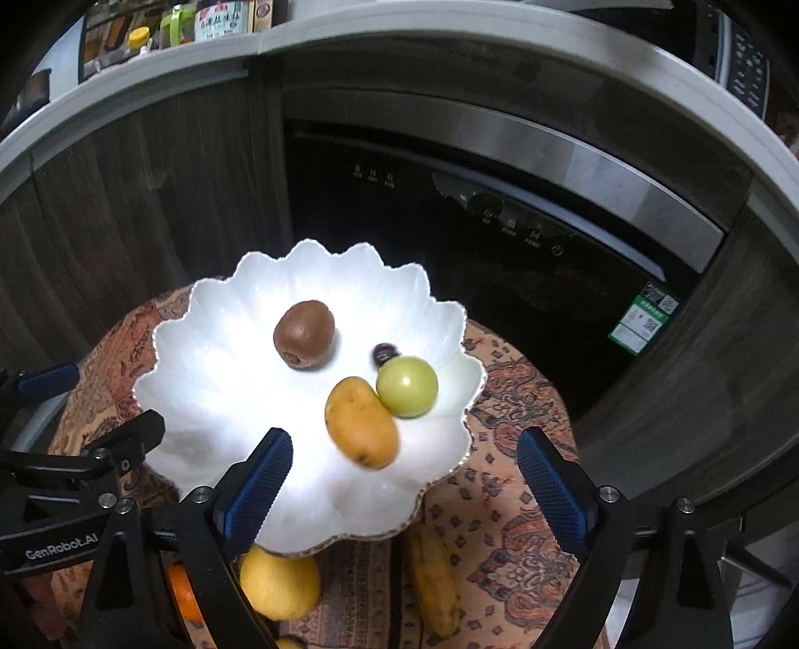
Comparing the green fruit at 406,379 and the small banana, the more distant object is the green fruit.
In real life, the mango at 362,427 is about 0.072 meters long.
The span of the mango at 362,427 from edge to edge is 0.047 meters.
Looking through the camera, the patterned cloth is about 0.182 meters away.
